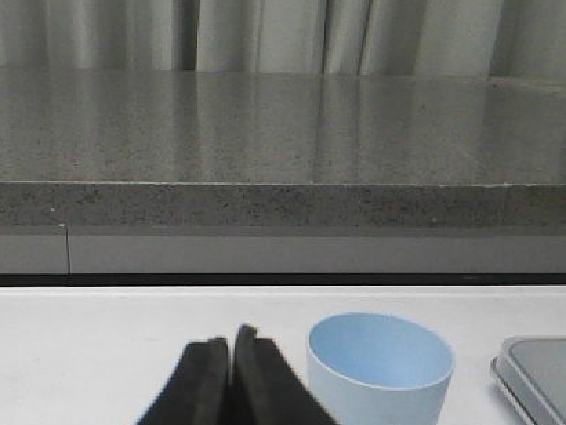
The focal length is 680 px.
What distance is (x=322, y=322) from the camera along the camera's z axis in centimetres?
37.9

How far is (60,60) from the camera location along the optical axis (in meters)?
1.135

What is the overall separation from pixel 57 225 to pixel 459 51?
0.881 metres

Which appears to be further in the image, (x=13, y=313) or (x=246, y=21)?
(x=246, y=21)

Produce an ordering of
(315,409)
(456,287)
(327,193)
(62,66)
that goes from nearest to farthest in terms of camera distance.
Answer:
(315,409) < (327,193) < (456,287) < (62,66)

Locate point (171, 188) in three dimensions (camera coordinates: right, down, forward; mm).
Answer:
(-92, -20, 557)

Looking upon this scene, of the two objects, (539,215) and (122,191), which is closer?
(122,191)

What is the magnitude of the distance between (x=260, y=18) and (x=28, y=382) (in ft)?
2.755

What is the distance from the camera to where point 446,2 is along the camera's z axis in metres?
1.208

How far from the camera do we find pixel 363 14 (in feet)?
3.822

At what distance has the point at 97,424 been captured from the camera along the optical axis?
40.7 cm

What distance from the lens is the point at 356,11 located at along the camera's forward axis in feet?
3.778

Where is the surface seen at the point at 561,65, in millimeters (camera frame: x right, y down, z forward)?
(486, -258, 1250)

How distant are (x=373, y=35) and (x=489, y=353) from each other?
2.515 feet

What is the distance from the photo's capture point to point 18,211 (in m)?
0.548

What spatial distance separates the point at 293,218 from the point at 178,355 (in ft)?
0.527

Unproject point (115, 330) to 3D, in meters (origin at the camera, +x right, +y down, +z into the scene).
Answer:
(-0.129, 0.091, 0.512)

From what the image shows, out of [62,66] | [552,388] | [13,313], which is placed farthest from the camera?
[62,66]

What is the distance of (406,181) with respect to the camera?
59.1 cm

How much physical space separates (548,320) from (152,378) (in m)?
0.327

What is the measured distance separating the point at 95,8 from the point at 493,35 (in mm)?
672

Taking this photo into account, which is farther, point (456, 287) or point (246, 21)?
point (246, 21)

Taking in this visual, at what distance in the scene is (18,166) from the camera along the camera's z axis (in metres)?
0.578
